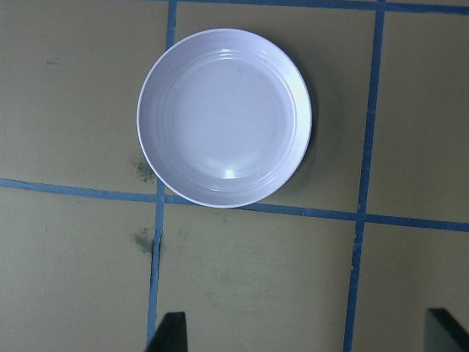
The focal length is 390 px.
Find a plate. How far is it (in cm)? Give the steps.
Position in the image: (223, 112)
Opposite edges: (224, 29), (224, 207)
Span in the image = 207 - 29 = 178 px
Real span: about 19.7 cm
Depth = focal length * real span / span in the image = 390 * 19.7 / 178 = 43.2 cm
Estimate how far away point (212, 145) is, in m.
0.459
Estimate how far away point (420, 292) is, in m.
0.446
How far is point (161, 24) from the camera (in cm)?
46.0
